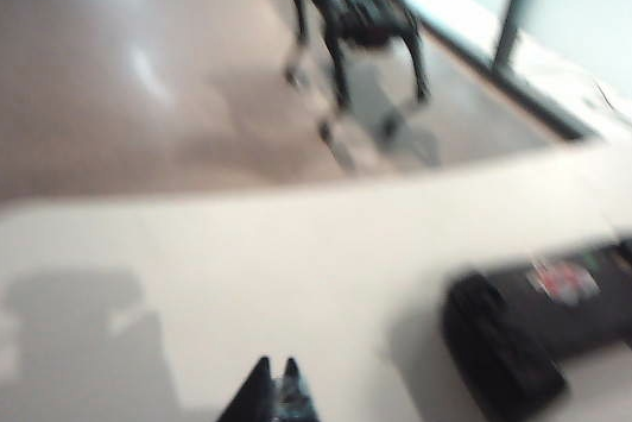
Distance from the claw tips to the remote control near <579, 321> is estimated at 369 millimetres.
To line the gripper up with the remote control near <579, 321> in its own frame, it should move 192 millimetres to the right and 216 millimetres down.
